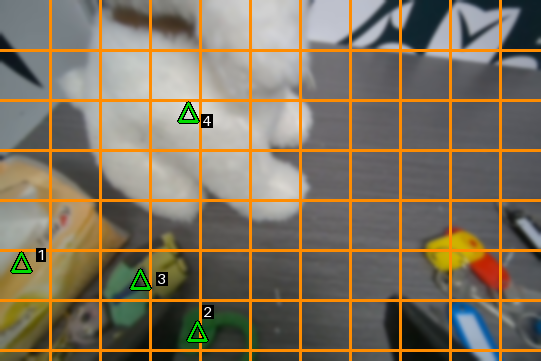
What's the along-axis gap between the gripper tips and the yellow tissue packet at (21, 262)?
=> Only counting the approach direction, the yellow tissue packet at (21, 262) is forward of the fingertip plane by 2.5 centimeters.
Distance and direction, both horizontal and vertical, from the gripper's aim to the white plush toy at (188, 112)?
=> Pointing the fingers straight at the white plush toy at (188, 112) calls for a shift of 4.5 centimeters to the left and 6.8 centimeters up.
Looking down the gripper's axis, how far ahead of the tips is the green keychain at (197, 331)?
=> To be level with the green keychain at (197, 331), the gripper must still advance 1.7 centimeters.
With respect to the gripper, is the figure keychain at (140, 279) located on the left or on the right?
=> The side of the gripper that the figure keychain at (140, 279) is on is the left.
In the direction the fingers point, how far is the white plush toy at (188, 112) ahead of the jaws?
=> In the pointing direction, the distance still to close between the jaws and the white plush toy at (188, 112) is 5.2 centimeters.
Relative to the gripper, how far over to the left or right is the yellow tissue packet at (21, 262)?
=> To line the gripper up with the yellow tissue packet at (21, 262), it needs to move 13.4 centimeters to the left.
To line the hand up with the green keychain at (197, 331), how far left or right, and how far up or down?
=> Aligning the claw with the green keychain at (197, 331) in the gripper frame takes 4.6 centimeters to the left and 4.0 centimeters down.
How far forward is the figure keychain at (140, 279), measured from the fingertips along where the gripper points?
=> The forward distance from the fingertips along the gripper's axis to the figure keychain at (140, 279) is 3.0 centimeters.
